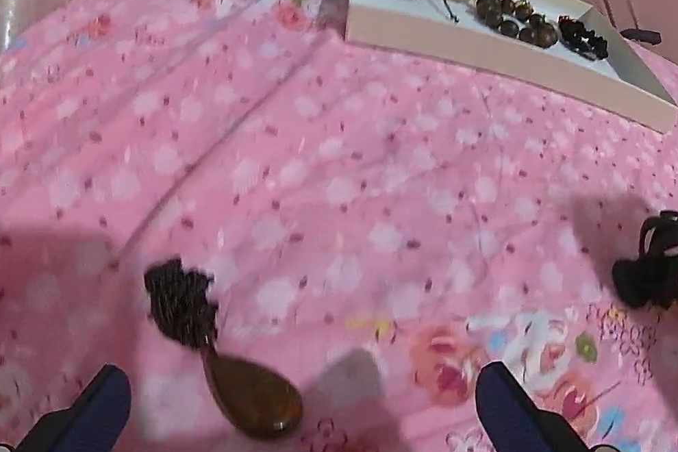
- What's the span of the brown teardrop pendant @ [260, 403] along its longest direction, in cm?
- 3.5 cm
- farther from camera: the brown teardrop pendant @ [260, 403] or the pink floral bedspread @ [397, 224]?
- The pink floral bedspread
